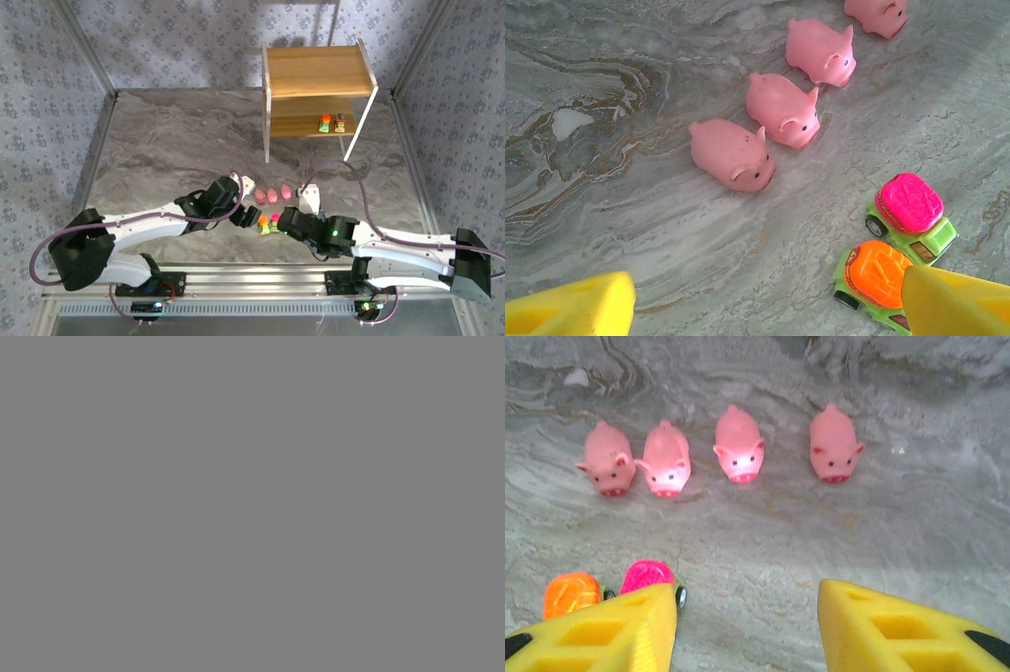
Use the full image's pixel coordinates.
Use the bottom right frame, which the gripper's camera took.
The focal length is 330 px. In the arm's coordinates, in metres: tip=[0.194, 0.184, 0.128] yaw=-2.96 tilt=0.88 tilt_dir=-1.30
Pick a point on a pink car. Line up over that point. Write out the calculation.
Pink car: pixel (650, 575)
Going straight down, the gripper lands at: (768, 612)
Gap right in the image ≈ -0.060 m
Gap up in the image ≈ 0.018 m
Image right, in the arm's axes = (cos(yaw), sin(yaw)) = (cos(-2.96), sin(-2.96)) = (-0.984, -0.181)
Image up, in the arm's axes = (-sin(yaw), cos(yaw)) = (0.181, -0.984)
Move = gap right * image right + gap up * image up = -0.060 * (-0.984, -0.181) + 0.018 * (0.181, -0.984) = (0.062, -0.007) m
Goal = tip + move = (0.194, 0.184) + (0.062, -0.007) = (0.256, 0.177) m
Distance to move = sqrt(0.062^2 + (-0.007)^2) = 0.062 m
Lined up to begin with (within 0.02 m)? 0.062 >= 0.02, so no
